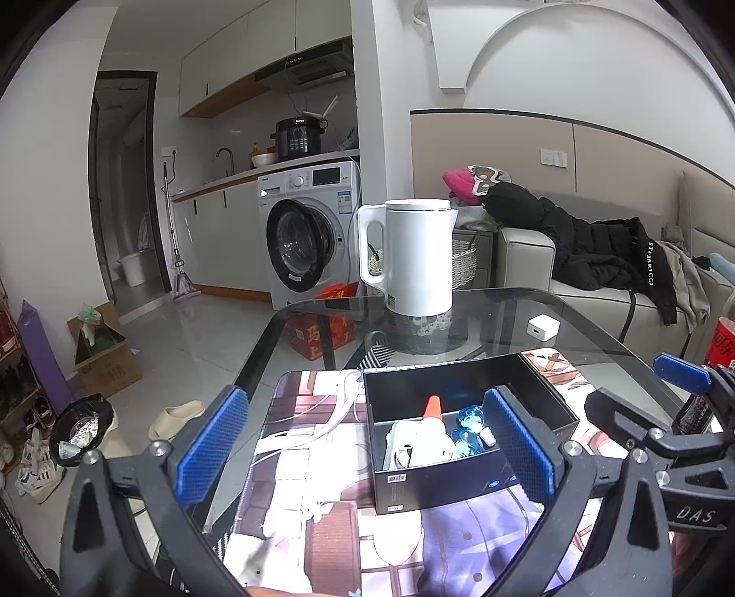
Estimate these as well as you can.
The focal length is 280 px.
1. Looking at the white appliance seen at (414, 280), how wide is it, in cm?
Somewhere near 18.7cm.
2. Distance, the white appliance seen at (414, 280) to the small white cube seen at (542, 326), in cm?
roughly 26.1cm
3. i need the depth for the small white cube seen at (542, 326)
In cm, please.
The camera is 43.6cm from the small white cube seen at (542, 326).
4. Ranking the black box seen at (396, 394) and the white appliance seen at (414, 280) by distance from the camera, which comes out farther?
The white appliance is the farther one.
